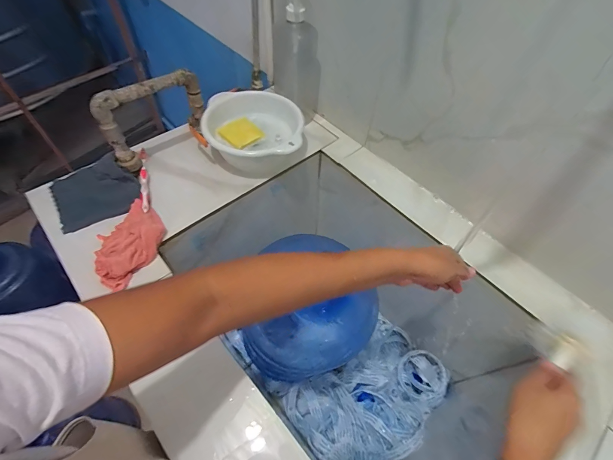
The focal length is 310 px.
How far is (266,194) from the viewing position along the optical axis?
687 mm

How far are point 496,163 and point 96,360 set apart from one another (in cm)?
58.4

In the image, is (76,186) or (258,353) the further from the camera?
(258,353)

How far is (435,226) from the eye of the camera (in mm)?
601

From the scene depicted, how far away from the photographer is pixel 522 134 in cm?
46.9

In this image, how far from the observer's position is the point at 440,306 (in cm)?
72.7

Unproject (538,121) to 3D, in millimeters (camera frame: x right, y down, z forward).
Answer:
(327, -154, 444)

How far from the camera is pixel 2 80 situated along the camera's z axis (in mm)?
1280

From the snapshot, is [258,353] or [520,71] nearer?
[520,71]

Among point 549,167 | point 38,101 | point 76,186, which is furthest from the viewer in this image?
point 38,101

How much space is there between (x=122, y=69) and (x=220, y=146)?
4.474 feet

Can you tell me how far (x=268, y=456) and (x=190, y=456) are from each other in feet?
0.319

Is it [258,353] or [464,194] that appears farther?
[258,353]

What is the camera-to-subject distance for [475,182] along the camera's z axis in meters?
0.571

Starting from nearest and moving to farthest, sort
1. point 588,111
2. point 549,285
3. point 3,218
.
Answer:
point 588,111, point 549,285, point 3,218

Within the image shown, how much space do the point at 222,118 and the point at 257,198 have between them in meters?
0.198

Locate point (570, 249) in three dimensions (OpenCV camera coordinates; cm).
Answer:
(43.0, 3.3, 51.3)

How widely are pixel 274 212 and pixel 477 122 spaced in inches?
17.30

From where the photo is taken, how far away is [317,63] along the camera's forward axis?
708 millimetres

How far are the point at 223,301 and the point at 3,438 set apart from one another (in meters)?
0.155

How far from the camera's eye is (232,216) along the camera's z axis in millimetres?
658

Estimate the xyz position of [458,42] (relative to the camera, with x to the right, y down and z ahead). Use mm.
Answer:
(236, -291, 487)

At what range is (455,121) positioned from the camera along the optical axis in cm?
53.7
